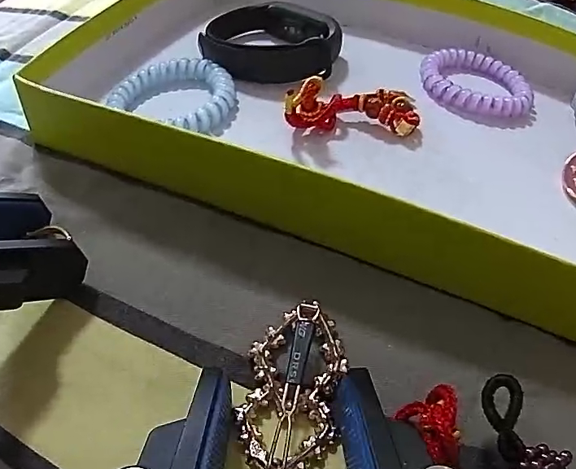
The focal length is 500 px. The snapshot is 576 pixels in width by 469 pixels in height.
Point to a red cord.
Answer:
(435, 418)

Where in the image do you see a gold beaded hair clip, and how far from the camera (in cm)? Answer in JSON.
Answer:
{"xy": [290, 397], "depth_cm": 12.3}

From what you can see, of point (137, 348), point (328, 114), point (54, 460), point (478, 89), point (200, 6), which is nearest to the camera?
point (54, 460)

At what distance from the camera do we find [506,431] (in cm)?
11.2

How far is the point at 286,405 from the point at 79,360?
61 millimetres

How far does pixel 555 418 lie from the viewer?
0.119m

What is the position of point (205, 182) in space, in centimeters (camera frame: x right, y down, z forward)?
(-2.6, -1.7, 15.8)

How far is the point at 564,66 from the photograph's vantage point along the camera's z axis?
21.2cm

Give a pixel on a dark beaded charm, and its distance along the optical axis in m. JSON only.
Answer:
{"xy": [525, 462], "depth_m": 0.103}

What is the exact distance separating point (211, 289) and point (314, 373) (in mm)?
41

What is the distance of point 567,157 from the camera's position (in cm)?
18.6

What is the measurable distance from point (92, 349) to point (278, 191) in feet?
0.233

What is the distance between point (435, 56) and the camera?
0.219m

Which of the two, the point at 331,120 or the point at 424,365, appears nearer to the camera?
the point at 424,365

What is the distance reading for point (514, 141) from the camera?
7.55 inches

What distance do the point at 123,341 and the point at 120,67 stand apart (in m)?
0.147

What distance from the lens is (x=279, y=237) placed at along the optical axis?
0.524 ft

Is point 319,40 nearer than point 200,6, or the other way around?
point 319,40

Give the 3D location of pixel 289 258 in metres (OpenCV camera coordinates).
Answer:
(0.000, 0.007, 0.155)

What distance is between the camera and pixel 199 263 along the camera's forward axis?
0.502 ft
